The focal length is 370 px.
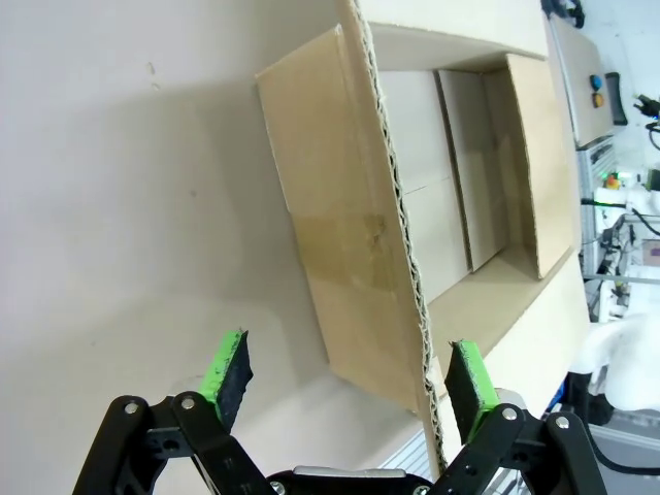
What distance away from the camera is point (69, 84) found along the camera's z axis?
0.179 m

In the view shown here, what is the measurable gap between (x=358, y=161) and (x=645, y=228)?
8.209 ft

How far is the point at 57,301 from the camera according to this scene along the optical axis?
18.8 centimetres

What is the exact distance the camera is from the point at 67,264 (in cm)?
19.2

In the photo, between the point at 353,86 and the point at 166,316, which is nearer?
the point at 353,86

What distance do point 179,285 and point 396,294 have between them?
0.470 ft

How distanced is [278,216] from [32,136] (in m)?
0.188

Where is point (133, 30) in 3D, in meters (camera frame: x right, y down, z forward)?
(-0.134, -0.152, 0.199)

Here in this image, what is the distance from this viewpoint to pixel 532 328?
12.92 inches

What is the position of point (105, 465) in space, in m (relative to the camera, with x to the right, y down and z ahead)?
(-0.058, 0.055, 0.073)

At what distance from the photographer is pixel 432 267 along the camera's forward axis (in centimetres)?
39.3

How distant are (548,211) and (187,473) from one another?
0.433 m

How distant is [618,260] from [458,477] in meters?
2.179

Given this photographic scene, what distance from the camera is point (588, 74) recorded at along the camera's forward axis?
4.590 ft

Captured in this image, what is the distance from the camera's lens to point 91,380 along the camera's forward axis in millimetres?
203

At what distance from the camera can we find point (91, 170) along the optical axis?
197 mm

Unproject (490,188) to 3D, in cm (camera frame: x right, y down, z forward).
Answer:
(20.9, -8.4, 45.4)

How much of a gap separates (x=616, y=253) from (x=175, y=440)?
2.234 meters

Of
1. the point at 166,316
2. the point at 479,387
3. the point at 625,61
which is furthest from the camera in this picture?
the point at 625,61

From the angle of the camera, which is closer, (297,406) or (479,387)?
(479,387)

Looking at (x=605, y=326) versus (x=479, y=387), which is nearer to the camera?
(x=479, y=387)

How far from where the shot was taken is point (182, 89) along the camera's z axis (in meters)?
0.227

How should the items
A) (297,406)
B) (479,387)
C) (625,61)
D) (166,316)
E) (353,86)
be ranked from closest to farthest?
1. (479,387)
2. (353,86)
3. (166,316)
4. (297,406)
5. (625,61)
